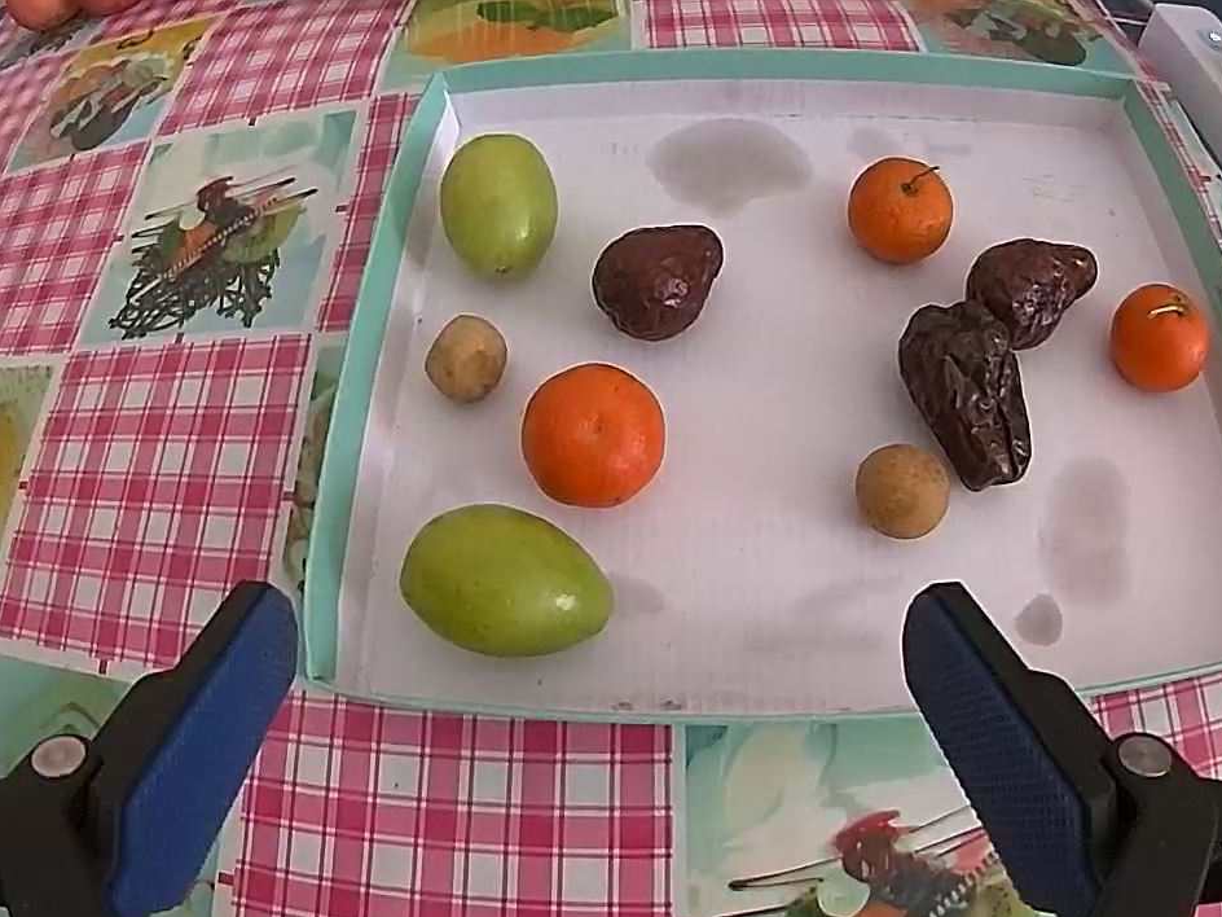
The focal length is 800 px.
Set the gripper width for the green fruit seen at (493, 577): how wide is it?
roughly 4 cm

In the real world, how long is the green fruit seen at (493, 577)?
roughly 5 cm

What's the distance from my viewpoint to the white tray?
roughly 20 cm

